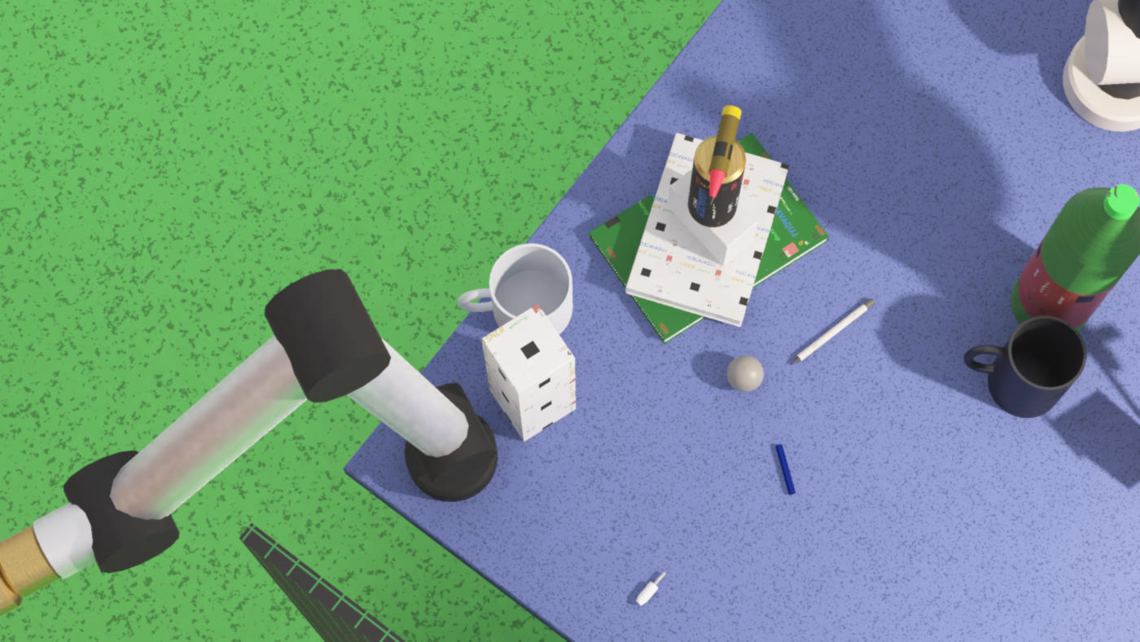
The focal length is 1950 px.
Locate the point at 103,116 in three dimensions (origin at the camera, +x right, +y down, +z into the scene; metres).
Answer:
(-0.762, -0.334, 3.186)

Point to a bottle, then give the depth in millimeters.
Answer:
[1080, 257], 1934 millimeters

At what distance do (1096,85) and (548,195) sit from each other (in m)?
1.12

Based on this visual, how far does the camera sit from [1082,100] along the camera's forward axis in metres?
2.21

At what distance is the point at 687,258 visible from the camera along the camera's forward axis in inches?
84.76

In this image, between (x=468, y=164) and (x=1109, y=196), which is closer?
(x=1109, y=196)

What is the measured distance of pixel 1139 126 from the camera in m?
2.22

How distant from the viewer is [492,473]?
6.876 feet

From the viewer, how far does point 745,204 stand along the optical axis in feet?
7.13

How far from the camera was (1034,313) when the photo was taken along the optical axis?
6.917 ft

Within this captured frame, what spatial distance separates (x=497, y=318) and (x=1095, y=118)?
717 millimetres

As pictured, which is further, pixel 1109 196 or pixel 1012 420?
pixel 1012 420

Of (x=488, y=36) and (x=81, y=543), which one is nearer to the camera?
(x=81, y=543)

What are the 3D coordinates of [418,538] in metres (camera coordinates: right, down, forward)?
(-0.229, 0.331, 2.966)

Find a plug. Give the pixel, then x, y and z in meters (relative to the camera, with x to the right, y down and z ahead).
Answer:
[649, 590], at (0.084, 0.284, 2.063)

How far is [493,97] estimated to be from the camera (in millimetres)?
3191

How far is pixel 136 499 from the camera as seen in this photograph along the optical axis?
5.506 feet

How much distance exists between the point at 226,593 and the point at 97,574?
200 millimetres

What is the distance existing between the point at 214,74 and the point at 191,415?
166.2 cm
